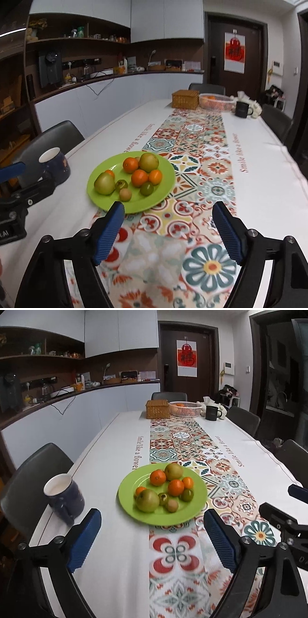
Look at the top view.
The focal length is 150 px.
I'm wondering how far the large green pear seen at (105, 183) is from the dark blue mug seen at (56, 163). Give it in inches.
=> Roughly 6.9 inches
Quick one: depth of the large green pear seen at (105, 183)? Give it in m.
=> Roughly 0.294 meters
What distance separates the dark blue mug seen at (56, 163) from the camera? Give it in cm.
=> Roughly 33.7 centimeters
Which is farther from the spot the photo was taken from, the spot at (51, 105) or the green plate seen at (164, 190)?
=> The spot at (51, 105)
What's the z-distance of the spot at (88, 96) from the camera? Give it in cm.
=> Roughly 112.6 centimeters
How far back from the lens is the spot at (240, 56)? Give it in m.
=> Roughly 1.580 meters
